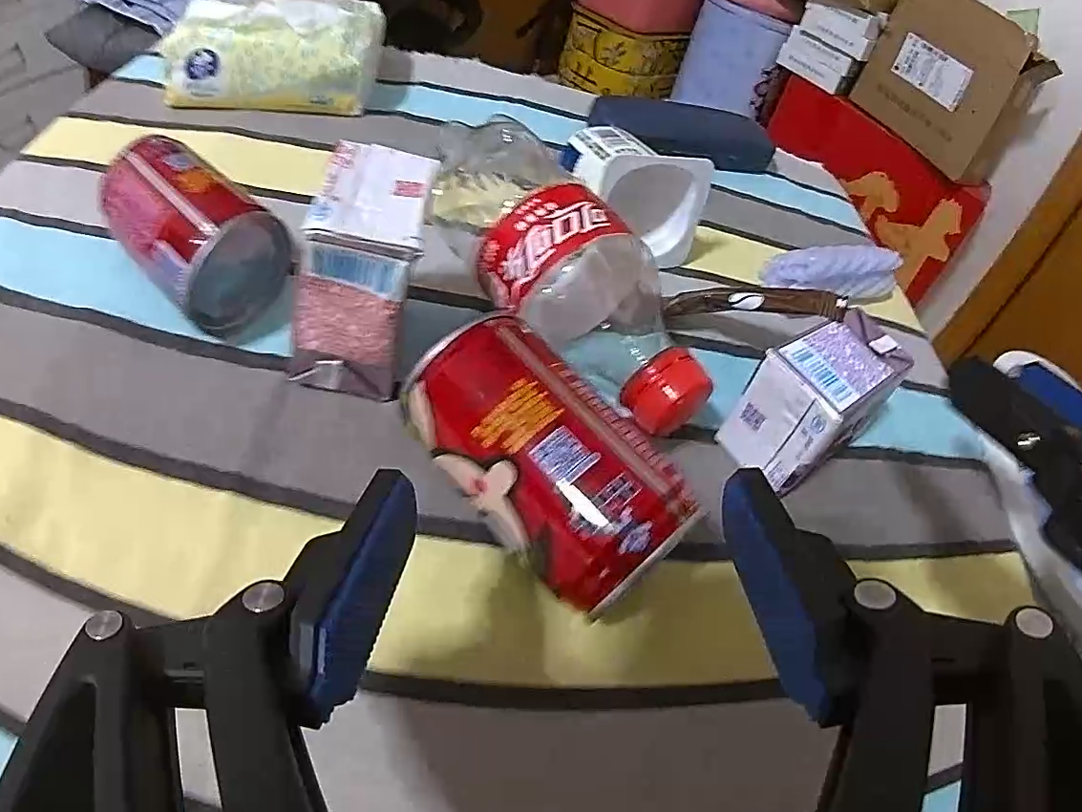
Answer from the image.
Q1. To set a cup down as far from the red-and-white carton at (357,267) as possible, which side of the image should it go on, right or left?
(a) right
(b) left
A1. (a)

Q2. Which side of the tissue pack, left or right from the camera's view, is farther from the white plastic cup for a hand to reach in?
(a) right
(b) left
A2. (b)

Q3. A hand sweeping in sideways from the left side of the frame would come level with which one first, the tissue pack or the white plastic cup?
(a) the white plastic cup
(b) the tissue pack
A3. (b)

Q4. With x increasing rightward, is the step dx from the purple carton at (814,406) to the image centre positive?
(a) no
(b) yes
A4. (a)

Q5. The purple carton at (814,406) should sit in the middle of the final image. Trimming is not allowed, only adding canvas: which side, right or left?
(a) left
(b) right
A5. (b)

